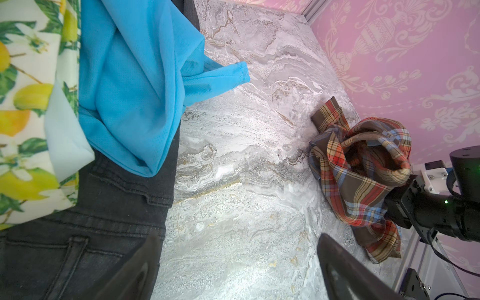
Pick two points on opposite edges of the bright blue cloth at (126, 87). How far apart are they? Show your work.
True span: about 13.2 cm
Endpoints: (86, 136), (185, 17)
Span in pixels = sqrt((185 - 86)^2 + (136 - 17)^2) = 155 px
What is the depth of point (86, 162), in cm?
12.7
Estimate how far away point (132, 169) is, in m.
0.129
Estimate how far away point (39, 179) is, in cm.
9.5
